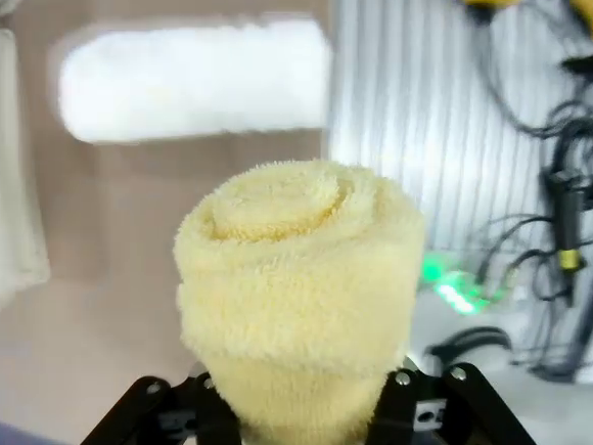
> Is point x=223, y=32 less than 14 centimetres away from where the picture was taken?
No
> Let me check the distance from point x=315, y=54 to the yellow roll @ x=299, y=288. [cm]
20.0 centimetres
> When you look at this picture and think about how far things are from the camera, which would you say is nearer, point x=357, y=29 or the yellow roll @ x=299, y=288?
The yellow roll @ x=299, y=288
